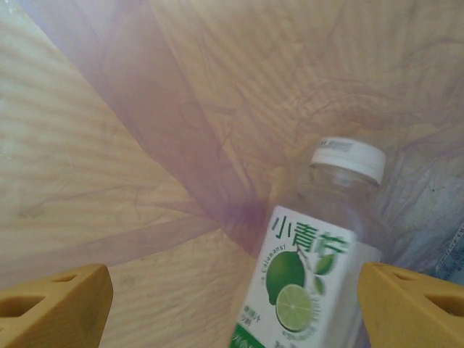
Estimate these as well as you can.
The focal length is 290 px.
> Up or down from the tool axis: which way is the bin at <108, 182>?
Up.
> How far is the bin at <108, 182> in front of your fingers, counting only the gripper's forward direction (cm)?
Approx. 2.2 cm.
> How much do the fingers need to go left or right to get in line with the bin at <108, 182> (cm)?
4.5 cm left.
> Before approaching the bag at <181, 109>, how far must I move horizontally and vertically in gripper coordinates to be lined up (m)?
0.020 m left, 0.046 m up.
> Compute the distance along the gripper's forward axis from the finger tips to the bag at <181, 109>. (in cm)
Approx. 4.0 cm.
